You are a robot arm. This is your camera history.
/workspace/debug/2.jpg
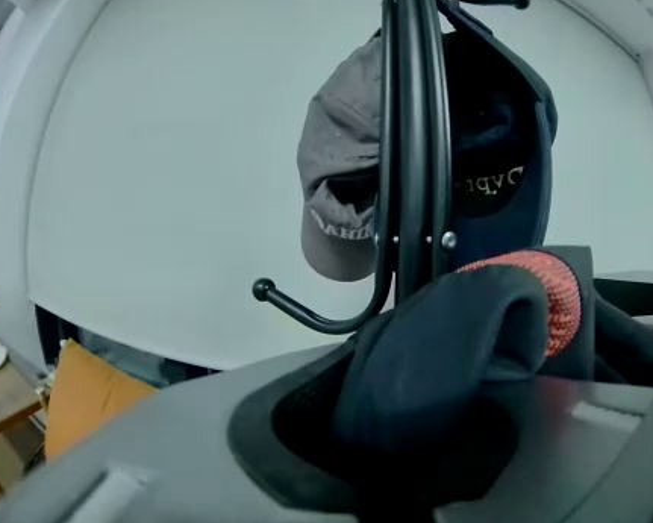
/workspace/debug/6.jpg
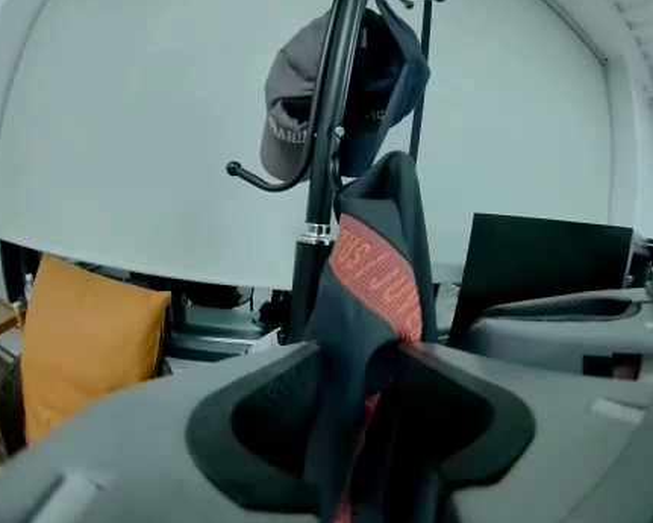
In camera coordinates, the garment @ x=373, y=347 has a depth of 10.1 cm.
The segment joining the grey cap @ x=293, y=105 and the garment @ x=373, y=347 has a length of 30.5 cm.
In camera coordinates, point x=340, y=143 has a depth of 23.4 cm.
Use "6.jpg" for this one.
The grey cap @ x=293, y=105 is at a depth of 26.6 cm.
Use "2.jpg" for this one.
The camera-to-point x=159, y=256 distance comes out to 54.9 cm.
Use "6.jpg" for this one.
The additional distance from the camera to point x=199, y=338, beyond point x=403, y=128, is 24.1 cm.
